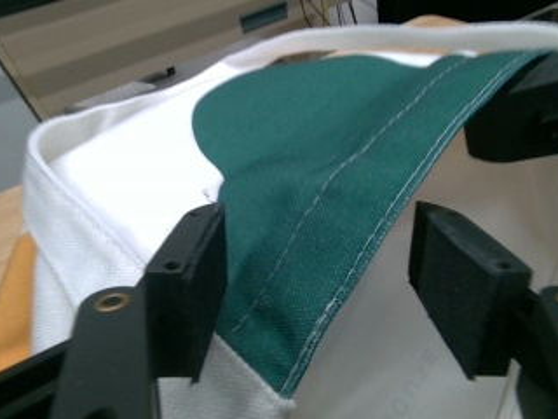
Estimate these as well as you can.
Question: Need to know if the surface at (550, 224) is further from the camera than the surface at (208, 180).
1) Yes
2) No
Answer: 1)

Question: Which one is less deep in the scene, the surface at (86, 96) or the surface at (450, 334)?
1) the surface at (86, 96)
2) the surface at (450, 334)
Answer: 2)

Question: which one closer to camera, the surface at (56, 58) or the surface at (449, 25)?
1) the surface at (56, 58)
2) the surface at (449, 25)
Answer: 2)

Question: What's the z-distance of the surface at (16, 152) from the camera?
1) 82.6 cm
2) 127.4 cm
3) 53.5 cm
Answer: 2)

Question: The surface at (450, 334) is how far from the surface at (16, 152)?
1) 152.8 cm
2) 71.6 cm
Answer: 1)

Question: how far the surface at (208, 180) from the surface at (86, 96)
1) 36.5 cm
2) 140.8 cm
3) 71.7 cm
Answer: 2)

